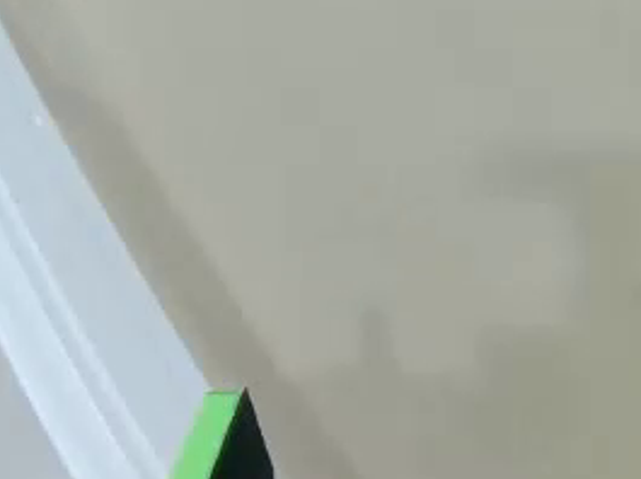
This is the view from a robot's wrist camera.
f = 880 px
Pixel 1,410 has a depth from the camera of 30.6 centimetres.
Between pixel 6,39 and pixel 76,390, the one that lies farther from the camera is pixel 6,39.
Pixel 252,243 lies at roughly 27.4 centimetres from the camera.
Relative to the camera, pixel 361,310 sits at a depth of 26.2 centimetres.
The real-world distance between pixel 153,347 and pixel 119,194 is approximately 5.9 centimetres.
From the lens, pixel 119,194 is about 29.0 centimetres away.
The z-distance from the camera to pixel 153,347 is 25.8 centimetres.
